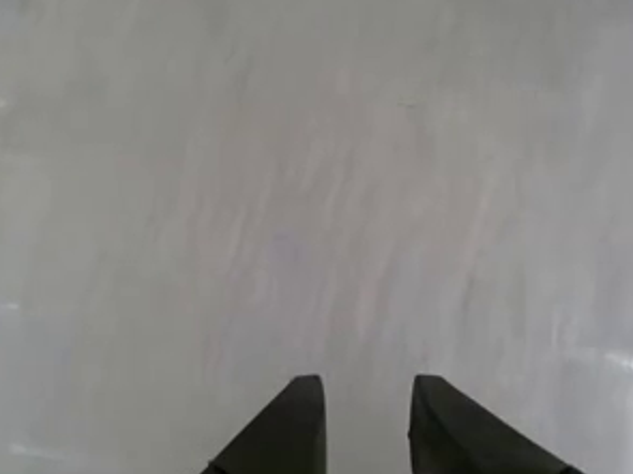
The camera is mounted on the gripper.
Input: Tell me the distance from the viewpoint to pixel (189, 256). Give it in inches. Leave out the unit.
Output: 8.2
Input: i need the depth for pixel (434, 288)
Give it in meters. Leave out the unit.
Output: 0.189
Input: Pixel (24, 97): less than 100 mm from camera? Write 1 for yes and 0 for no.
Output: 0
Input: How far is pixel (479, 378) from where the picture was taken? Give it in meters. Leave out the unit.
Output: 0.179
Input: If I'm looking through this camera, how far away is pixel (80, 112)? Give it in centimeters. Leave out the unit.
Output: 23.4
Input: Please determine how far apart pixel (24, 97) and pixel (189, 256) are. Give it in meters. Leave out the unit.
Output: 0.089
